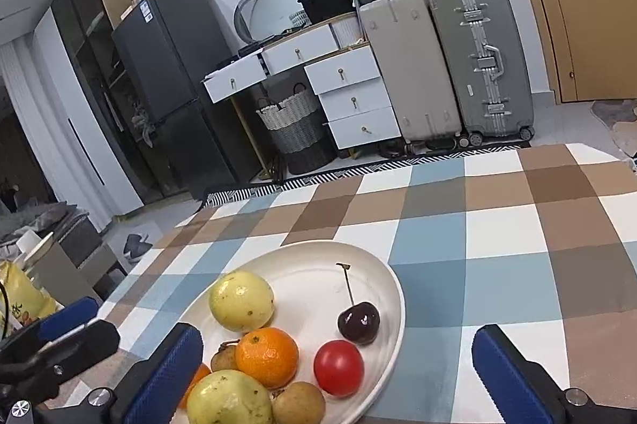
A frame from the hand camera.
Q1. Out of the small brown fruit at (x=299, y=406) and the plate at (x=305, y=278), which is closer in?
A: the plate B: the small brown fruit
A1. B

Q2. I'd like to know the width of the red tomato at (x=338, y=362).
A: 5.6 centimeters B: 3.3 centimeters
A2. B

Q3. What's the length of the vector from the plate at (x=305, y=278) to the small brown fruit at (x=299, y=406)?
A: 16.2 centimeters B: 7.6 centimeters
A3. A

